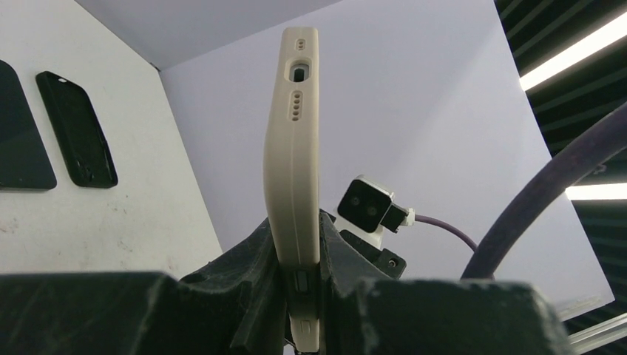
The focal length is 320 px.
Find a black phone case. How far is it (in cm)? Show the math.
Position in the image: (79, 133)
Endpoints: (58, 75), (98, 187)
Size in pixels = √((98 − 58)² + (187 − 75)²) = 119 px
Actual size ≈ 15.6 cm
Distance = focal length × actual size / size in pixels = 320 × 15.6 / 119 = 41.9 cm
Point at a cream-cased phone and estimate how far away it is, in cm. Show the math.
Position in the image: (290, 151)
Endpoints: (264, 189), (318, 189)
Size in pixels = 318 − 264 = 54 px
Actual size ≈ 1.3 cm
Distance = focal length × actual size / size in pixels = 320 × 1.3 / 54 = 7.7 cm
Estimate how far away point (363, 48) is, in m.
0.880
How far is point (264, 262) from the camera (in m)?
0.086
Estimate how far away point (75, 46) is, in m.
0.491
